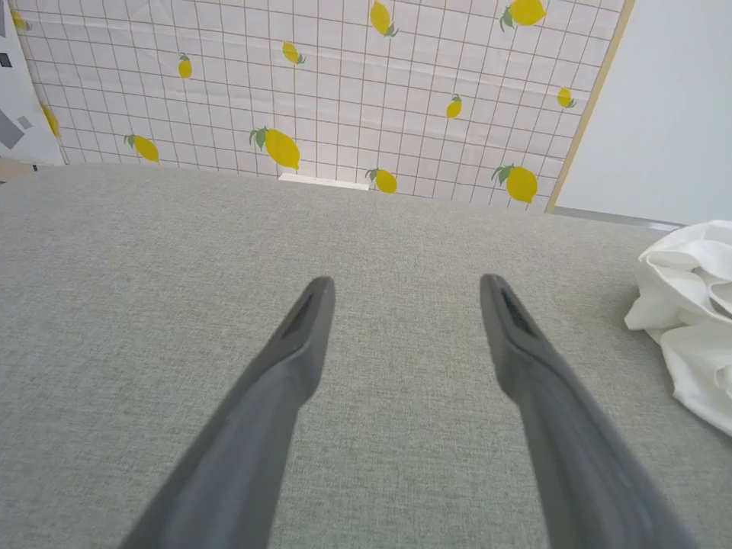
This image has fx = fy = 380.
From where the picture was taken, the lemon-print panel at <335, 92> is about 31.8 inches away.
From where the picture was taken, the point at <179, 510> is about 2.1 inches away.
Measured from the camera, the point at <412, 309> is 9.9 inches away.
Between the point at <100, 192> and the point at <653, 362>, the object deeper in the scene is the point at <100, 192>.
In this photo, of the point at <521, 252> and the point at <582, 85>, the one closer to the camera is the point at <521, 252>.
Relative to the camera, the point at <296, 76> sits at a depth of 31.3 inches.
